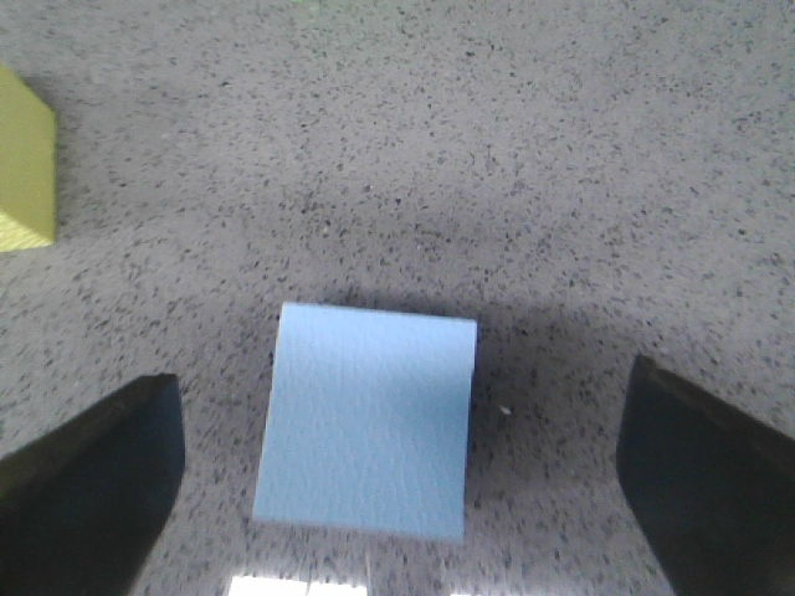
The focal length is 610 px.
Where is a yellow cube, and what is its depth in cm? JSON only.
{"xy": [26, 118], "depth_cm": 24.8}
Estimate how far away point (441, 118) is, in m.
0.274
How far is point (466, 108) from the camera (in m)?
0.276
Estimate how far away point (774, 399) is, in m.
0.238
